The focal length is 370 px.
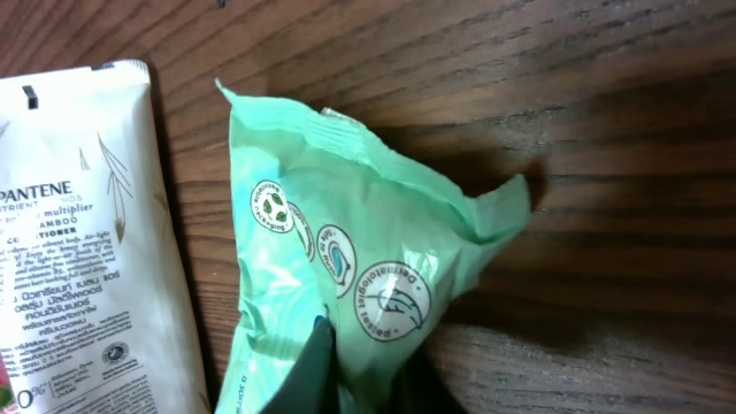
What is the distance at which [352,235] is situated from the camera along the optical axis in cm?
7.3

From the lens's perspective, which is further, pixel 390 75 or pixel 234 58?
pixel 234 58

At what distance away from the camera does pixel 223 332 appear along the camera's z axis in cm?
15.4

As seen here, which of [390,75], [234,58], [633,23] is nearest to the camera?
[633,23]

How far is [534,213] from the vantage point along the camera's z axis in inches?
3.31

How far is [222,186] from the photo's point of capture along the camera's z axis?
13.2 cm

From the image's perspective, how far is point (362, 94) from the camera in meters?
0.097

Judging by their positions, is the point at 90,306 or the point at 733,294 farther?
the point at 90,306

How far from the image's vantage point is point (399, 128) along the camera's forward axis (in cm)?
9.5

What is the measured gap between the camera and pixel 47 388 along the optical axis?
0.122 m

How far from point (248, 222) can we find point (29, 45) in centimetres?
16.6

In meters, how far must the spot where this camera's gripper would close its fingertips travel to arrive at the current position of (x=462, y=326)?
0.027

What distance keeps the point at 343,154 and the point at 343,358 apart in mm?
42

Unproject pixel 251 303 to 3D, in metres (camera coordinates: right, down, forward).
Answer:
(-0.033, 0.028, 0.108)

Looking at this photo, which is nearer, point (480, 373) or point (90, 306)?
point (480, 373)

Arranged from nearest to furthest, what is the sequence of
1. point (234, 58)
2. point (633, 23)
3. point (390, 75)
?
point (633, 23) < point (390, 75) < point (234, 58)

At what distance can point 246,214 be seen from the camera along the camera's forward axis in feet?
0.323

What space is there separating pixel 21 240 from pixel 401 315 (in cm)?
12.7

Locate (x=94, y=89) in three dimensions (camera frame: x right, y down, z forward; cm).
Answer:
(-9.3, -4.0, 12.8)

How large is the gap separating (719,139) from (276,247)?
0.094 metres

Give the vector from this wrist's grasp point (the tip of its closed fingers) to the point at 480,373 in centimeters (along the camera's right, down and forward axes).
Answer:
(3.2, 1.1, 0.6)

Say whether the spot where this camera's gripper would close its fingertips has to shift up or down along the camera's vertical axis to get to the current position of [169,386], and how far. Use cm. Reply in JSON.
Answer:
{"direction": "down", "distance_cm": 3.7}

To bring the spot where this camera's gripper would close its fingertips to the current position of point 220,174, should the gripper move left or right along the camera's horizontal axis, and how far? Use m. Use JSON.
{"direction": "left", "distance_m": 0.051}

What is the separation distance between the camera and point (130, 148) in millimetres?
130

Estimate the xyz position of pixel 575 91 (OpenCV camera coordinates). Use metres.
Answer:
(0.042, -0.023, 0.075)

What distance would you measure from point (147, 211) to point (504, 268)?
12.2 centimetres
